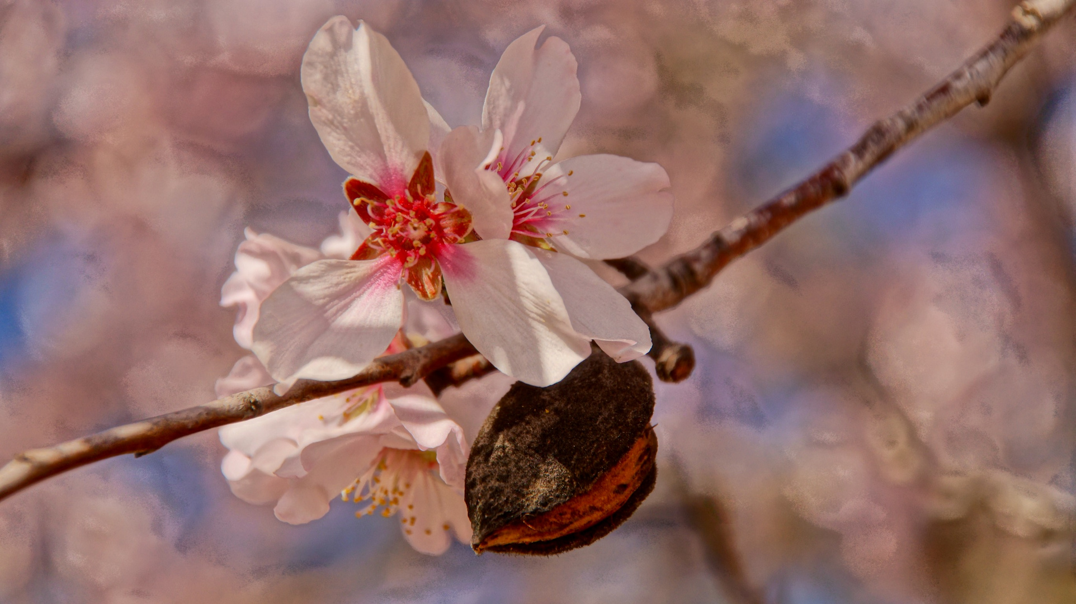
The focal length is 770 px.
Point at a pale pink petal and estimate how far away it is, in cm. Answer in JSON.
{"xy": [366, 104], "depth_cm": 9.5}
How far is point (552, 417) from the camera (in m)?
0.100
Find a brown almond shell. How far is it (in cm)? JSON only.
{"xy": [560, 453], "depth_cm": 9.8}
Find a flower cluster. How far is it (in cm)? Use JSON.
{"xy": [433, 245], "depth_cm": 10.2}
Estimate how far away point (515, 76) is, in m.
0.104
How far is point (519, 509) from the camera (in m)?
0.096
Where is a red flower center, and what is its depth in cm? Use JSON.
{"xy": [409, 226], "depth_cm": 10.2}
